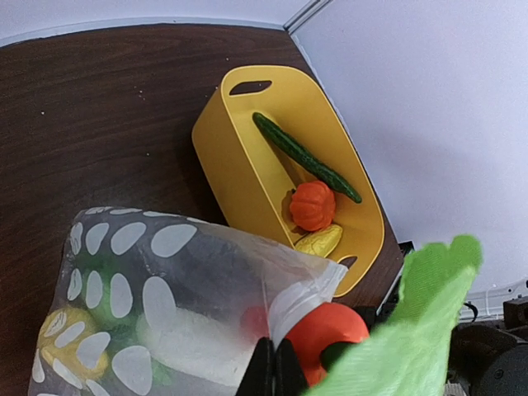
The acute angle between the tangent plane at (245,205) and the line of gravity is 6 deg.
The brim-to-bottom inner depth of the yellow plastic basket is 11 centimeters.
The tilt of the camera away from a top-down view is 42 deg.
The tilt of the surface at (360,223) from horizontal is 83 deg.
